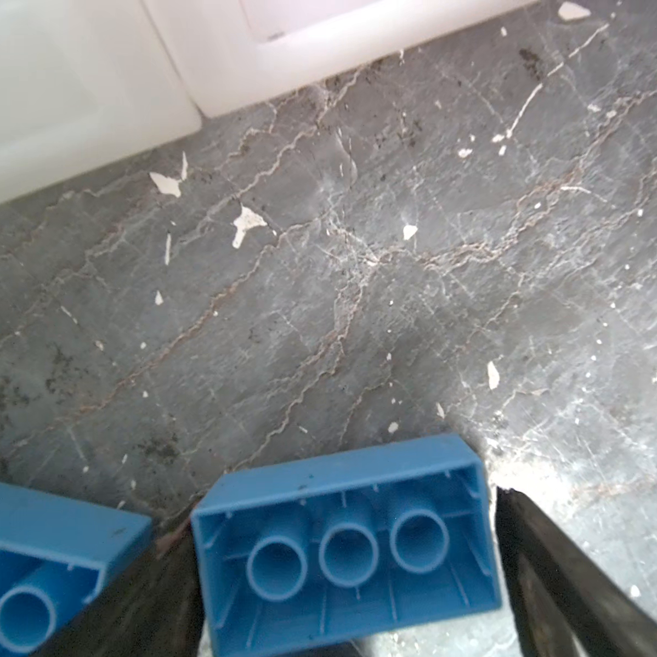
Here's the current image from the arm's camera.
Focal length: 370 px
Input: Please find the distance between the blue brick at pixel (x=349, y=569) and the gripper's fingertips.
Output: 1.4 cm away.
